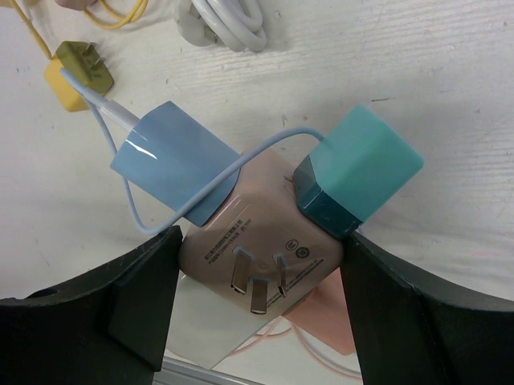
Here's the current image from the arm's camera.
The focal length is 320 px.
**In this image, is the teal plug at pixel (352, 172) narrower than 0.8 inches?**
nope

**What's the depth to the teal plug at pixel (352, 172)? Roughly is fine. Answer in a sentence.**
The distance from the camera to the teal plug at pixel (352, 172) is 5 inches.

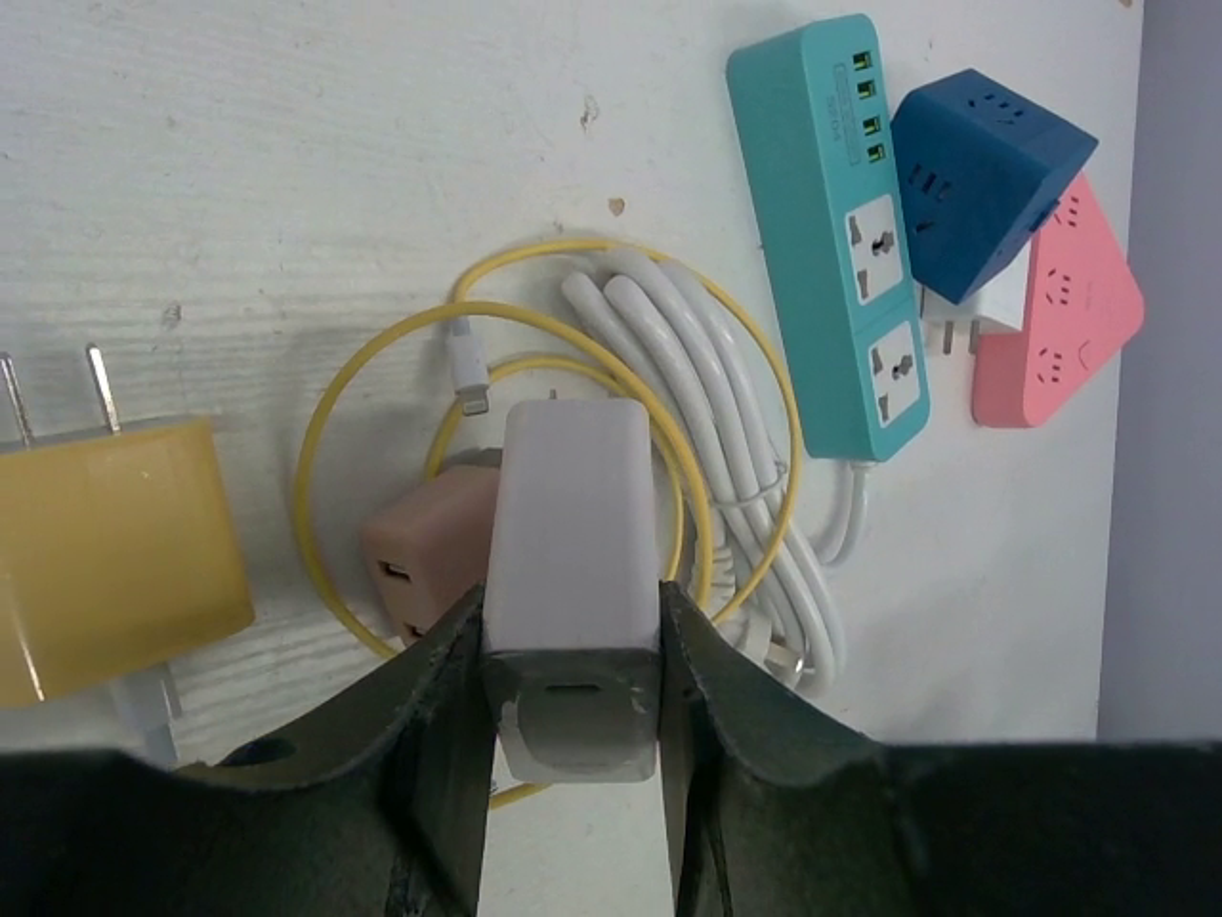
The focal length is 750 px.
**What's the depth to the yellow plug? Roughly is fine. Answer in a sentence.**
The distance from the camera to the yellow plug is 5 inches.

